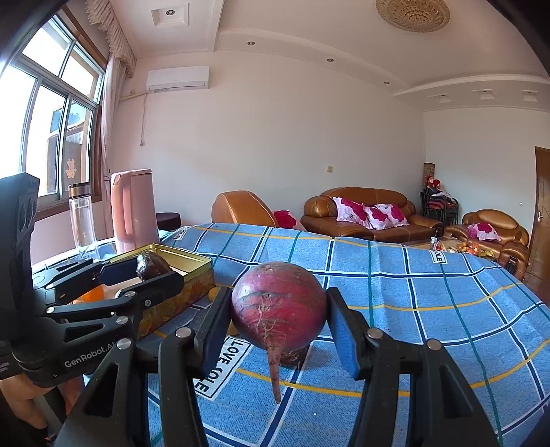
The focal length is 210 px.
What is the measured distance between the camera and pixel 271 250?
44.2 cm

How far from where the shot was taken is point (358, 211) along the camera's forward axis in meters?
2.395

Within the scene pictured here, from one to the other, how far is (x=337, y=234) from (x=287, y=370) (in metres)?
2.038

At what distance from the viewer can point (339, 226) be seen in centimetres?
221.2

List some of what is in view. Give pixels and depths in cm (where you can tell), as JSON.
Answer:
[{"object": "round red root", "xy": [278, 303], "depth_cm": 9.2}, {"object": "curtained window", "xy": [52, 113]}]

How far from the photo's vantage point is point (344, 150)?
9.364ft

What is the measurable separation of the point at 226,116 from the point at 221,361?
2.683m

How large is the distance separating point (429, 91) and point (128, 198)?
4.360 meters

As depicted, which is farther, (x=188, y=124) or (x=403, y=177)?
(x=403, y=177)

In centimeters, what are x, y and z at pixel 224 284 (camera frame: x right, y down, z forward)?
(-9.6, 8.6, 36.8)

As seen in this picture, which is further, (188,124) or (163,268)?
(188,124)

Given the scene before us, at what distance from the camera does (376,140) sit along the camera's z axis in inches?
117.48

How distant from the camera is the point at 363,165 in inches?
118.49

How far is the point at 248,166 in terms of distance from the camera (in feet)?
8.258

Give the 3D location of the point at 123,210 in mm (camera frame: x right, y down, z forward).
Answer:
(-351, -60, 385)

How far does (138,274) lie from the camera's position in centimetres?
13.9

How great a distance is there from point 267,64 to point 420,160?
11.211 ft

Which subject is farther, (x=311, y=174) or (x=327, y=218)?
(x=311, y=174)
